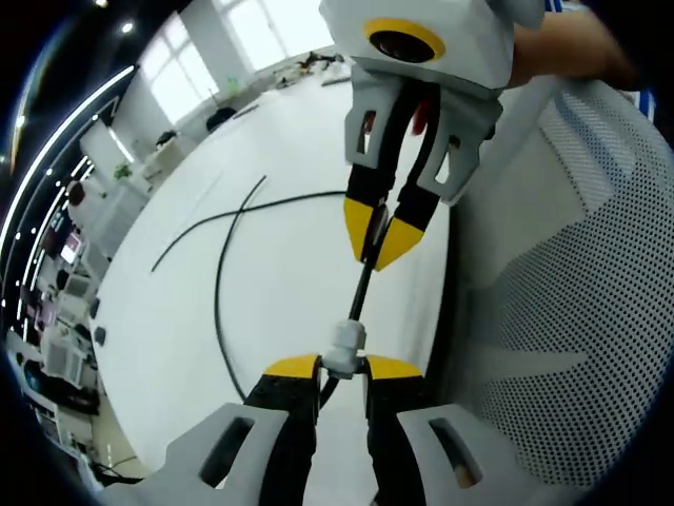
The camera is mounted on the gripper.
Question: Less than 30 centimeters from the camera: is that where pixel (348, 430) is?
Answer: yep

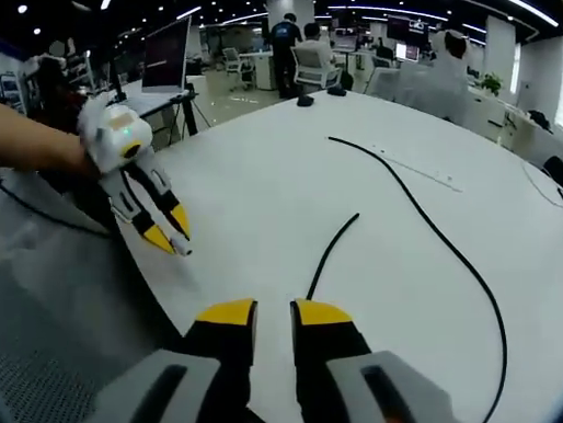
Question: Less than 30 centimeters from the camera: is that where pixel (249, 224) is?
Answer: nope

